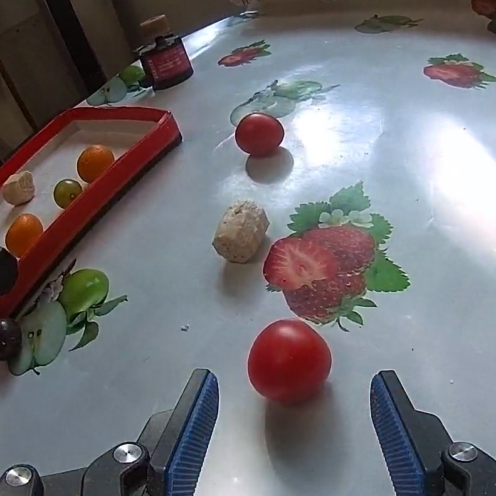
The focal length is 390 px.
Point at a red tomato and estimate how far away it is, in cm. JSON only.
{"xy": [290, 358], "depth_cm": 14.0}
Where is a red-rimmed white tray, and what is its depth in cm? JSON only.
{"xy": [70, 131], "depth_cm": 38.9}
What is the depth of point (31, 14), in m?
1.312
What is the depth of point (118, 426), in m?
0.163
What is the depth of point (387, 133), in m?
0.260
